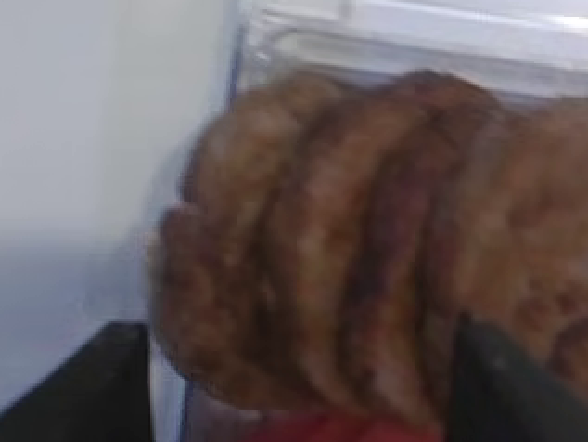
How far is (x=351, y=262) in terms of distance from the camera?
208 mm

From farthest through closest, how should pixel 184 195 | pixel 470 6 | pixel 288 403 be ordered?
pixel 470 6, pixel 288 403, pixel 184 195

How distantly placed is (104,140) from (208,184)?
78 millimetres

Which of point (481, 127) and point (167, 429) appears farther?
point (167, 429)

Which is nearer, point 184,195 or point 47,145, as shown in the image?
point 184,195

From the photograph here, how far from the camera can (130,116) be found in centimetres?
26.6

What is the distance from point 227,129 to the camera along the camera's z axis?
0.665 ft

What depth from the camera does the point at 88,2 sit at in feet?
0.86

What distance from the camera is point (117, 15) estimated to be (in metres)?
0.26

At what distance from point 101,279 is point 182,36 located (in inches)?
3.01

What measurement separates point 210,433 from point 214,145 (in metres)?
0.10

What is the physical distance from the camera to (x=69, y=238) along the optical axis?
0.27m

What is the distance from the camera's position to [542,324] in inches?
8.52

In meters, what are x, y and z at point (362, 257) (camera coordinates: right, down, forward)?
(0.016, 0.008, 0.207)

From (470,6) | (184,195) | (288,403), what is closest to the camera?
(184,195)

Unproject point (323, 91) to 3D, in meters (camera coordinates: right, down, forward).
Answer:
(0.007, -0.030, 0.210)

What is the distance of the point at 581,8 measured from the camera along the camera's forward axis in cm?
25.6

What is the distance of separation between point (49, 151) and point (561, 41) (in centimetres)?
14.8

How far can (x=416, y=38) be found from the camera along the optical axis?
0.21 m

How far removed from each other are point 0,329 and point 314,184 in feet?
0.41

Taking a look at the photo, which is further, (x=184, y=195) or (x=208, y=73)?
(x=208, y=73)

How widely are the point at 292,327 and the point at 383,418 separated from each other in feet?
0.12

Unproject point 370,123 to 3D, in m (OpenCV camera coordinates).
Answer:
(0.017, -0.022, 0.206)
